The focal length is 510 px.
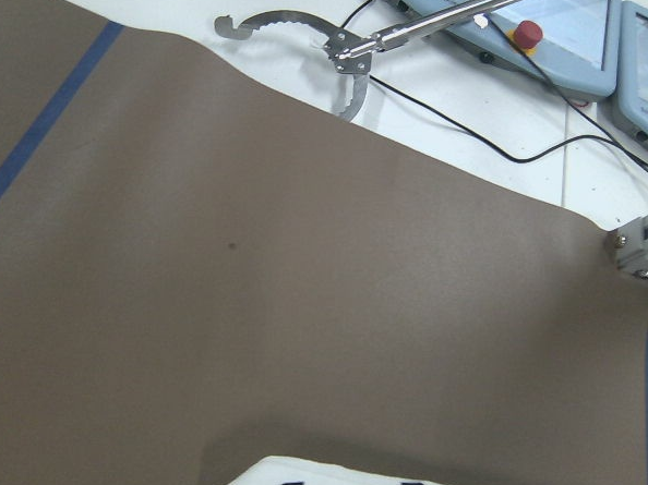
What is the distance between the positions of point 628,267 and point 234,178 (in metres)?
0.27

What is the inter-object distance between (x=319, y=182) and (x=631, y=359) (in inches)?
8.93

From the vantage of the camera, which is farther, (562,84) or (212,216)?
(562,84)

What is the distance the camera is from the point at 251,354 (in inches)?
10.08

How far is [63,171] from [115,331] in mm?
93

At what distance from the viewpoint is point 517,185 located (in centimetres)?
50.5

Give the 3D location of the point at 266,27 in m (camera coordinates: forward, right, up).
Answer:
(0.493, -0.056, 0.210)

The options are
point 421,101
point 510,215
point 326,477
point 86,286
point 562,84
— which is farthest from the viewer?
point 562,84

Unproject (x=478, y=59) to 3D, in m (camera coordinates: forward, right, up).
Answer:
(0.564, 0.171, 0.203)

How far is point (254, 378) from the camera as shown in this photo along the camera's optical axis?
252mm

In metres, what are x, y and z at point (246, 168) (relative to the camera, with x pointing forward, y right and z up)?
(0.301, -0.046, 0.044)

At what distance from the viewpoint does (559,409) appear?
0.963 feet

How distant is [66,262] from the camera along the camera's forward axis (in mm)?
248

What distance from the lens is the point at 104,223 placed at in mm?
262

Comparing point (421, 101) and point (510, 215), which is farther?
point (421, 101)

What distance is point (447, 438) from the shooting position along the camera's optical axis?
0.877 feet

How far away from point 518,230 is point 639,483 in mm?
162

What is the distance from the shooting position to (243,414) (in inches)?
9.57

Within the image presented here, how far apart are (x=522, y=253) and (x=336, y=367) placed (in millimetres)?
151

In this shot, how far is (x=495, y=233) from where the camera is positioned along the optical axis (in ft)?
1.09

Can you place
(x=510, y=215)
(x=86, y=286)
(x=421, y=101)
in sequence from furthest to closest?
(x=421, y=101), (x=510, y=215), (x=86, y=286)

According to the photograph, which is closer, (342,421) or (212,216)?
(342,421)

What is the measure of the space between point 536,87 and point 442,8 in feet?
0.46
